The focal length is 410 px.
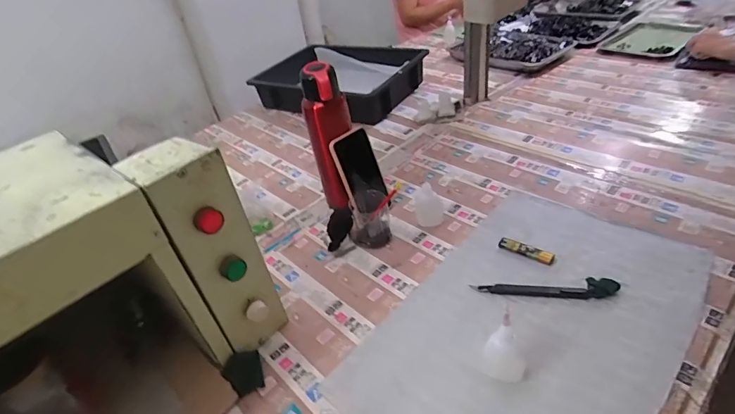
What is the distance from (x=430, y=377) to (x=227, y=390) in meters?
0.249

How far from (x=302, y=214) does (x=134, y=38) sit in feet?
5.112

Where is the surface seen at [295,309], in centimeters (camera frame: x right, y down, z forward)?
(-10.6, 15.1, 60.8)

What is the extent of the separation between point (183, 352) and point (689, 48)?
4.271 ft

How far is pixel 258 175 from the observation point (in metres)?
0.928

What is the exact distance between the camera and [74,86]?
5.770 ft

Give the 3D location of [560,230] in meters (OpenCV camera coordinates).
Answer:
(0.302, 0.037, 0.645)

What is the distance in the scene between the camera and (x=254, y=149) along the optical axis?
3.374 feet

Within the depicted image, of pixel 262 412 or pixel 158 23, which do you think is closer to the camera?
pixel 262 412

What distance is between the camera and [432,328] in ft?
1.770

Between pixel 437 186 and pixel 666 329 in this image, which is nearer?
pixel 666 329

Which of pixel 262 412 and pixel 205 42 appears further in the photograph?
pixel 205 42

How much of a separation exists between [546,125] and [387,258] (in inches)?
19.37

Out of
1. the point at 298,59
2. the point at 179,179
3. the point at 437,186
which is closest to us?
the point at 179,179

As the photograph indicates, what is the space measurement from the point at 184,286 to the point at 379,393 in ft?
0.832

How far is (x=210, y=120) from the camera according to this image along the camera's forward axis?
2145 mm

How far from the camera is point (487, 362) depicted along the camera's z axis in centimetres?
48.9

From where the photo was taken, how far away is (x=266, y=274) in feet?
1.735

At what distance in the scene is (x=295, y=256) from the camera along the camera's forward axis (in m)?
0.697

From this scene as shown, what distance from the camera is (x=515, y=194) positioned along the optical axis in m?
0.731

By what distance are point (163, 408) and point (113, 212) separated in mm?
251

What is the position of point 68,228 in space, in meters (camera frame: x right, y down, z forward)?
(-0.257, 0.018, 0.355)

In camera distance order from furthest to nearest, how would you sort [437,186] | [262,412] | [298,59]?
1. [298,59]
2. [437,186]
3. [262,412]
